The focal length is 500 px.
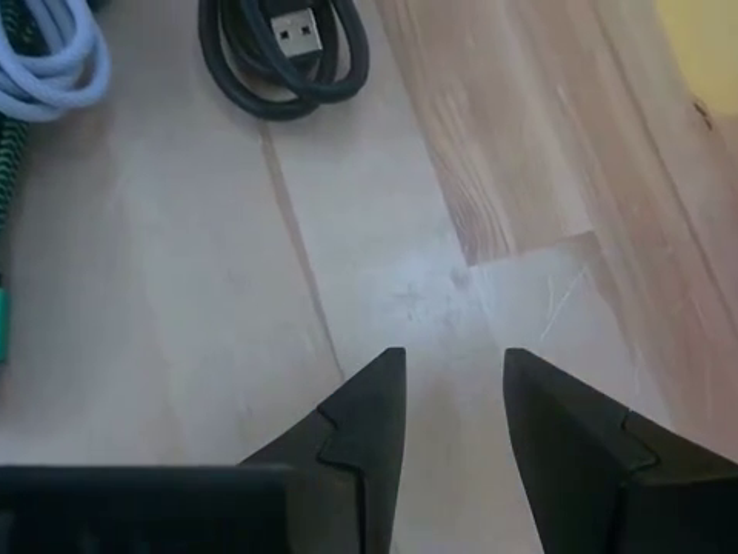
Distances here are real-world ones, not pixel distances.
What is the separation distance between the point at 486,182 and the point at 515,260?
2.6 centimetres

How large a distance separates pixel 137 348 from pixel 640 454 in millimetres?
119

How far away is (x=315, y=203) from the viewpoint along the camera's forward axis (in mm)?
146

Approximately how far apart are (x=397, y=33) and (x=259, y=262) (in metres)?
0.088

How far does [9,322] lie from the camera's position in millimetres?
131

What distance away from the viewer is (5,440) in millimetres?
125

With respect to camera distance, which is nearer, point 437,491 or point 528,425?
point 528,425

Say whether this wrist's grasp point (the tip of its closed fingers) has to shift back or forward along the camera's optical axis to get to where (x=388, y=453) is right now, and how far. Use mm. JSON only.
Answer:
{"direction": "back", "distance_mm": 31}

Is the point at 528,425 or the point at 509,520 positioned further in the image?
the point at 509,520

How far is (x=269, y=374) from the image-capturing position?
134mm

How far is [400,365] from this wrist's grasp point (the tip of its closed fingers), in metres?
0.019

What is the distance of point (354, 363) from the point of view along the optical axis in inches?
5.39

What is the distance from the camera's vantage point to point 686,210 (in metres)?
0.158

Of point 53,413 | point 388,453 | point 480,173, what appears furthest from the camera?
point 480,173

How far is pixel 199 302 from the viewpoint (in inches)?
5.39

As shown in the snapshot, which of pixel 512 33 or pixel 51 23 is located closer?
pixel 51 23

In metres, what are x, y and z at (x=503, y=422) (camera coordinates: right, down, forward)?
(0.038, 0.041, 0.137)

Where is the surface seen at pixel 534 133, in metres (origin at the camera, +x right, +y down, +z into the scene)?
(0.054, -0.047, 0.159)

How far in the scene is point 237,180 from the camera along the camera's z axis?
0.146m

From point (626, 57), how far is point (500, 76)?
0.049 metres

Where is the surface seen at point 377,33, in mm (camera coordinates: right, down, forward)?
(3, -79, 162)

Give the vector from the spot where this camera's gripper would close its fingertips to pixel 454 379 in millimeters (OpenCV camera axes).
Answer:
(5, 9, 31)

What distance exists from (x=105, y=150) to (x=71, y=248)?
2.9 cm

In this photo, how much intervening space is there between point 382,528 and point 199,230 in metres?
0.097

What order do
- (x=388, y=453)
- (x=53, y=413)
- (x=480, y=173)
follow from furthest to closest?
(x=480, y=173) > (x=53, y=413) > (x=388, y=453)

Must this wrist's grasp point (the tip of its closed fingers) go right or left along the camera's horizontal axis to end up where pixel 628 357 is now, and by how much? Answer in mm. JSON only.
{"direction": "right", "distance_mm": 59}

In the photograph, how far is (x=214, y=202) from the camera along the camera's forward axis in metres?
0.144
